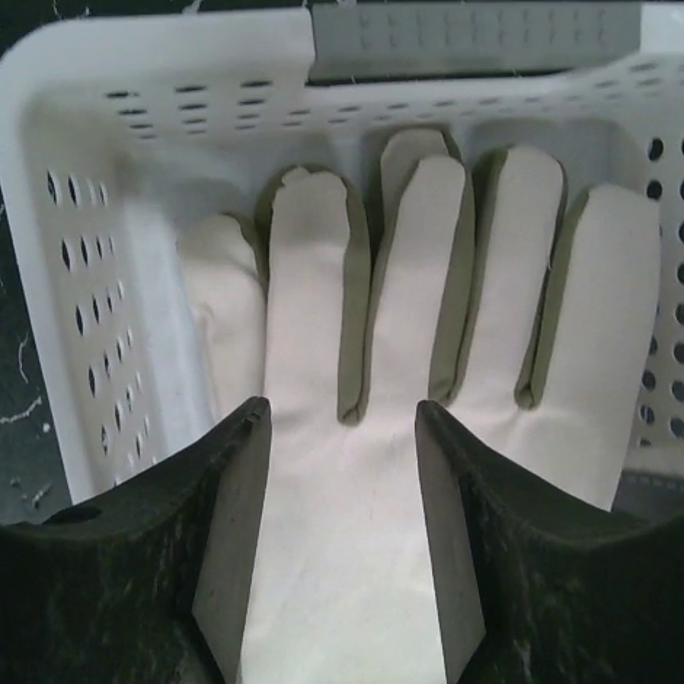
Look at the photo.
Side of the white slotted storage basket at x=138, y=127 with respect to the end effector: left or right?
left
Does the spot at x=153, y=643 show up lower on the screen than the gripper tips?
yes
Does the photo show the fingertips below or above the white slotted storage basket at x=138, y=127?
below
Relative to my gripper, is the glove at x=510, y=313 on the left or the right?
right
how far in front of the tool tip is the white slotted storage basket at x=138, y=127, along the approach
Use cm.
approximately 6.1 cm
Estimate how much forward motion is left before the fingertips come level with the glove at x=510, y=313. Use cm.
approximately 5.5 cm
